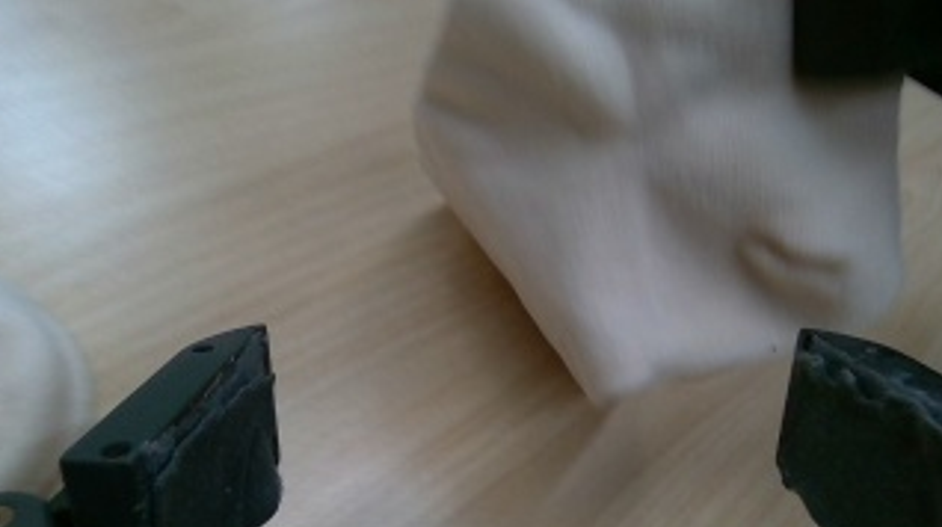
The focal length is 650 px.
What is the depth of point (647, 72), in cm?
11.7
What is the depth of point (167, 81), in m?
0.21
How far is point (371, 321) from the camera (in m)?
0.17
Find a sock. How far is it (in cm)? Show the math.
Pixel: (667, 185)
Opposite edges: (448, 199), (896, 199)
Size in the image = 896 − 448 = 448 px
Physical size ≈ 9.3 cm
Depth = focal length × physical size ÷ size in the image = 650 × 9.3 ÷ 448 = 13.5 cm
